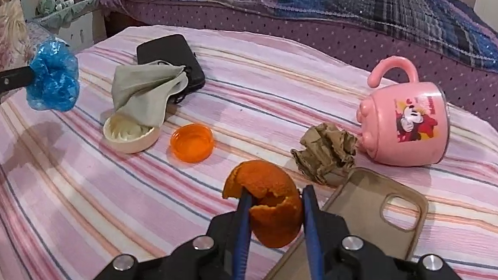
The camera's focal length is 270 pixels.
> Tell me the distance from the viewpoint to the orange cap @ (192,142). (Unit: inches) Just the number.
9.3
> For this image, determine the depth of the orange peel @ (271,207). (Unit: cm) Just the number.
10.5
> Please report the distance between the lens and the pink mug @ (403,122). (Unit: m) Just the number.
0.197
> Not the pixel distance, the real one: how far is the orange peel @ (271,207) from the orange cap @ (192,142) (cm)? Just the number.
15.1
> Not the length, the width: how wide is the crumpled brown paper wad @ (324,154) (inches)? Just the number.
1.9
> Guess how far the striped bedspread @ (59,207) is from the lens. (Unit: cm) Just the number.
16.2
